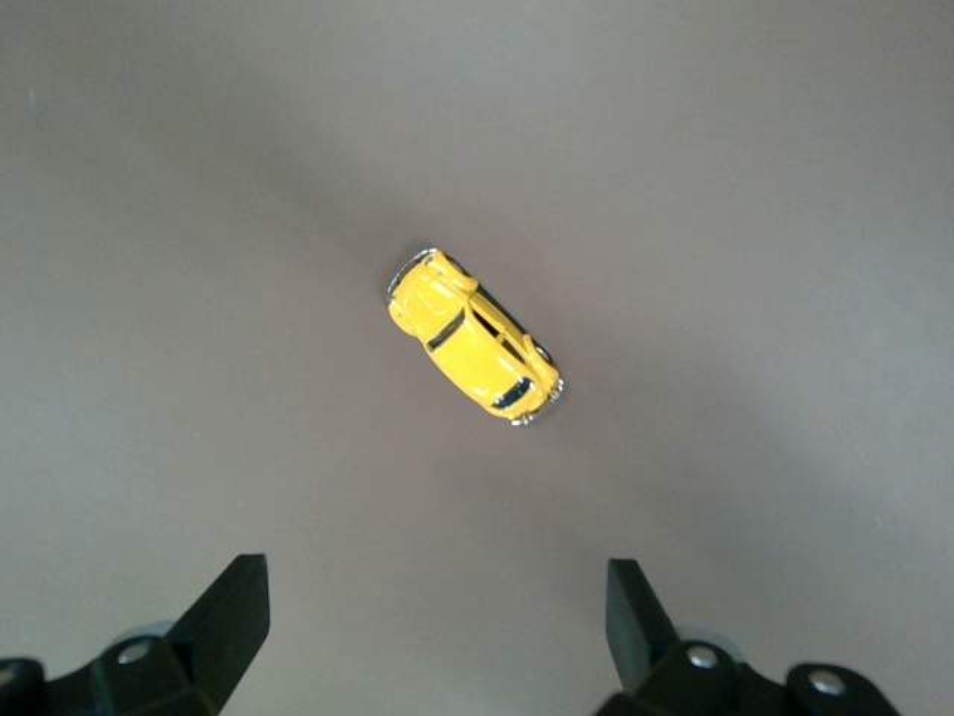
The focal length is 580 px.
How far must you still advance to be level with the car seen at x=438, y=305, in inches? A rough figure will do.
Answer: 6
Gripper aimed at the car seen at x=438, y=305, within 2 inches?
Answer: no
